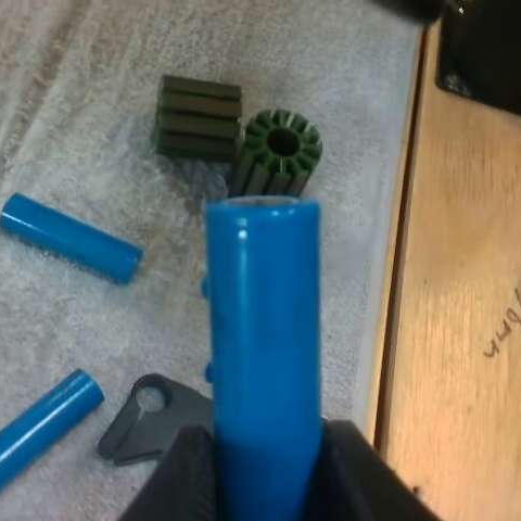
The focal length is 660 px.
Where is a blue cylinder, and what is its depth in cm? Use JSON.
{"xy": [263, 239], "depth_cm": 8.2}
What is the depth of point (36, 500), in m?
0.265
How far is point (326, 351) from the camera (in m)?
0.322
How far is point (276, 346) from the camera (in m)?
0.086
